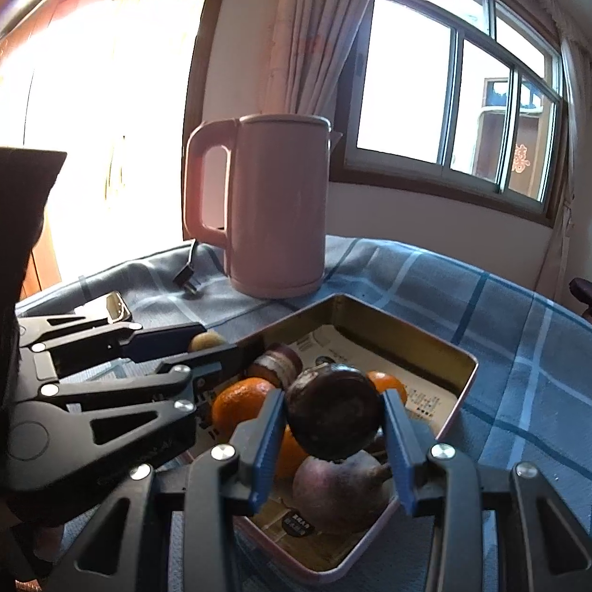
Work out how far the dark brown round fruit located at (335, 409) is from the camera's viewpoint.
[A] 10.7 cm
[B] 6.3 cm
[A] 10.7 cm

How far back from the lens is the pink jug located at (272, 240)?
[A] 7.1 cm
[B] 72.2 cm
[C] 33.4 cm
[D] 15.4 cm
[C] 33.4 cm

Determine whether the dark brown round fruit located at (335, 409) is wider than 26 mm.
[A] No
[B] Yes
[B] Yes

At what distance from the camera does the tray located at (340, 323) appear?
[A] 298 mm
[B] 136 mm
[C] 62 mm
[A] 298 mm

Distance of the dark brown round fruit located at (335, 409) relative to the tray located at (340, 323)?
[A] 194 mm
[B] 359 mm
[A] 194 mm

